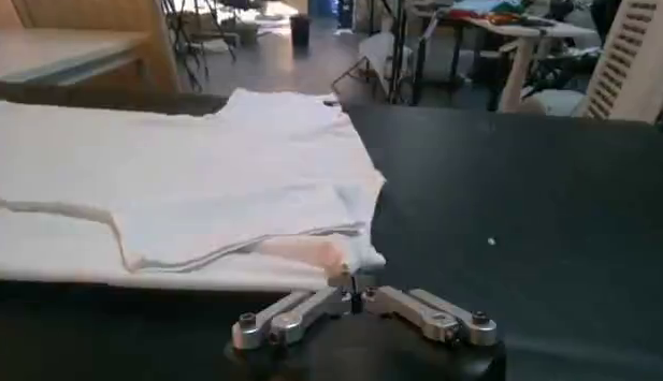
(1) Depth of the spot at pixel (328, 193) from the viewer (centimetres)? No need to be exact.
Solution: 33
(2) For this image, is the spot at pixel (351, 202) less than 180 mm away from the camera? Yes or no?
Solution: No.
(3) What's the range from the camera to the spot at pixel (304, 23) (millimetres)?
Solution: 4949
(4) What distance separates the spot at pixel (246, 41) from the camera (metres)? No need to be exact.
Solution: 5.22
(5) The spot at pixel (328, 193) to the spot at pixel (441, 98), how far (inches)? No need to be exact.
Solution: 122
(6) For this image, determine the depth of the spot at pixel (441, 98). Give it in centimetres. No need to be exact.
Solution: 315
